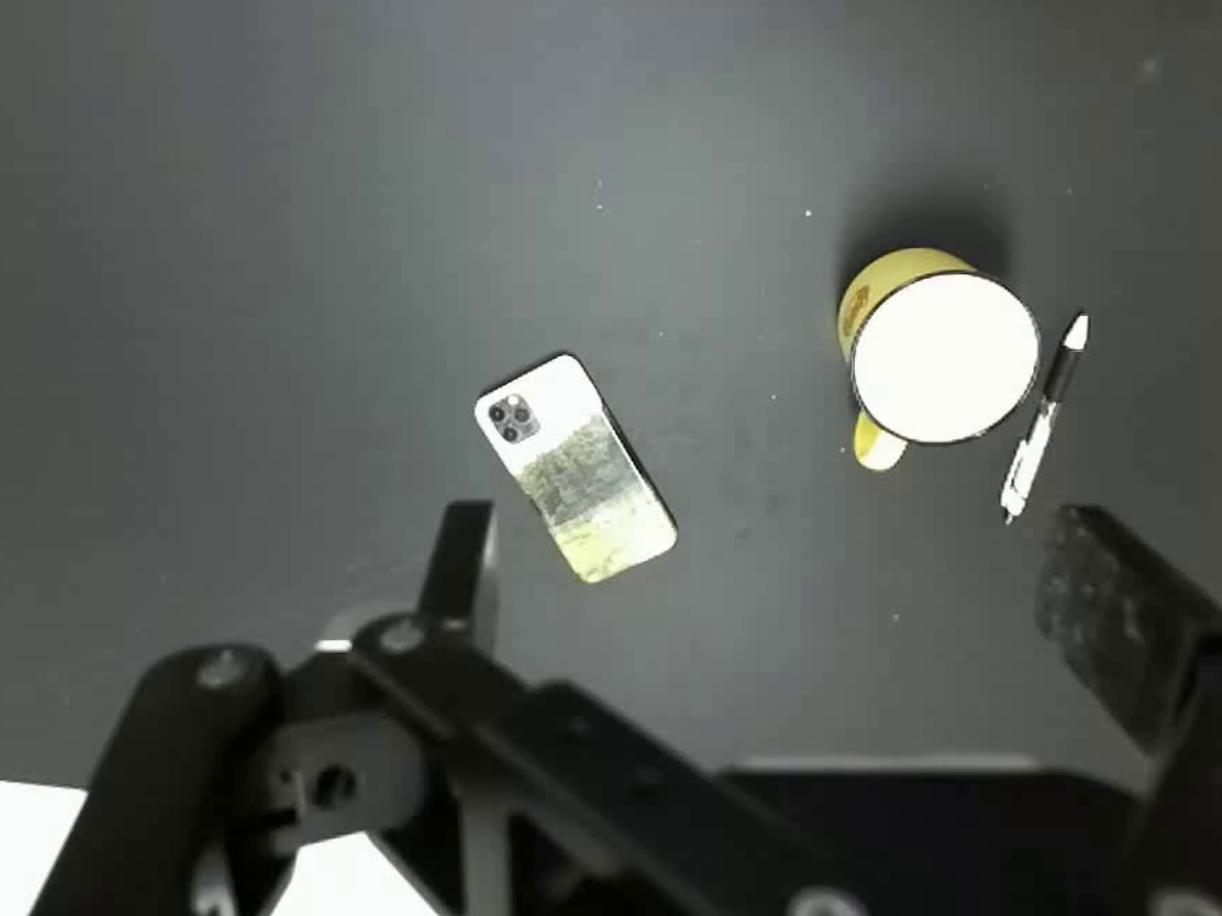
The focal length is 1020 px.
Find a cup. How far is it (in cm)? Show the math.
Pixel: (940, 355)
Opposite edges: (923, 247), (957, 442)
Span in pixels = sqrt((957 - 923)**2 + (442 - 247)**2) = 198 px
Real span ~ 11.0 cm
Distance from the camera = focal length * real span / span in pixels = 1020 * 11.0 / 198 = 56.7 cm
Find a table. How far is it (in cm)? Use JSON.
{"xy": [218, 196], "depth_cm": 61.3}
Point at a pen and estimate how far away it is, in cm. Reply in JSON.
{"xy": [1045, 417], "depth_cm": 62.3}
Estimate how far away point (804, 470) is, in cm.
65.2
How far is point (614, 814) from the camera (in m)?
0.081
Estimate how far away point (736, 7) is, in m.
0.555
